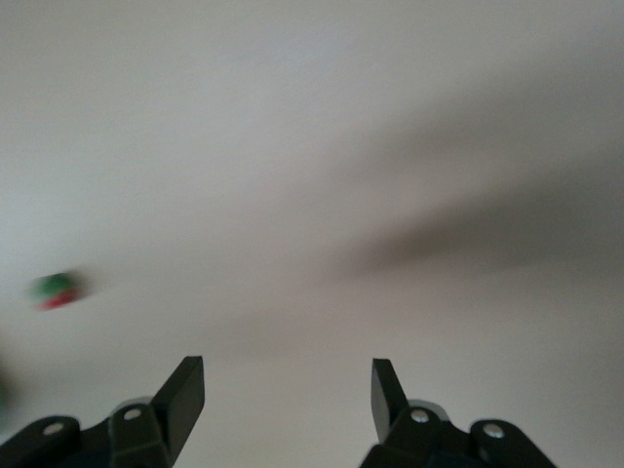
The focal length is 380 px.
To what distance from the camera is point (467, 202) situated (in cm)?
25.8

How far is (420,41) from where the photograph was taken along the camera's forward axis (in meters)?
0.231

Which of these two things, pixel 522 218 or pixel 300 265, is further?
pixel 300 265

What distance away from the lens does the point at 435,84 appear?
0.237m

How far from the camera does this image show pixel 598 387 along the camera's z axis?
0.286 metres

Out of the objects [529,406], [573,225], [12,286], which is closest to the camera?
[573,225]

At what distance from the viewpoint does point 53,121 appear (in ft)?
0.963

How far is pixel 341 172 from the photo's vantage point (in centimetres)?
26.7

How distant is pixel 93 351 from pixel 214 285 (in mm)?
161

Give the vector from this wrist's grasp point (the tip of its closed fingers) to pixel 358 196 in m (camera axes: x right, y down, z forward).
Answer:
(0.042, -0.088, 0.107)

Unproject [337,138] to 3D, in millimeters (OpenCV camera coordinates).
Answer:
(16, -66, 260)

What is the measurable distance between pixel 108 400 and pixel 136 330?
10.3cm

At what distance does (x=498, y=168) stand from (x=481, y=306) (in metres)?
0.104

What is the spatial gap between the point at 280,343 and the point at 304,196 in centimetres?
13.3

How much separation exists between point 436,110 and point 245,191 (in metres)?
0.146

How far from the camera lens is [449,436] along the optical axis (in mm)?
108

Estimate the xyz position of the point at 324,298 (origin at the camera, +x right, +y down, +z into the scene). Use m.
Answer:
(0.008, 0.051, 0.304)

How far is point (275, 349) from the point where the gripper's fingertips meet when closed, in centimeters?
17.1

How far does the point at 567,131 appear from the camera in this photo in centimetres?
23.2

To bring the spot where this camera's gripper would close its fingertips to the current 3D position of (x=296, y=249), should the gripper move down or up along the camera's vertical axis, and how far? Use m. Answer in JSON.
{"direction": "up", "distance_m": 0.049}

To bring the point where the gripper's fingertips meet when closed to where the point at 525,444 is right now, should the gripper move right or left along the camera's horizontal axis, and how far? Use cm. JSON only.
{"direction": "right", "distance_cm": 6.5}

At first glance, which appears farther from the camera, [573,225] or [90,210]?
[90,210]

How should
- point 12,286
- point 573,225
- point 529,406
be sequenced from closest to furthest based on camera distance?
1. point 573,225
2. point 529,406
3. point 12,286

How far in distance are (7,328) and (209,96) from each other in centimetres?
32.6

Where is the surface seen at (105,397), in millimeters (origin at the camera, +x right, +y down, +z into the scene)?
(-216, 168, 387)

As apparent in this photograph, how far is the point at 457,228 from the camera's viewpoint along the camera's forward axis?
0.265 meters
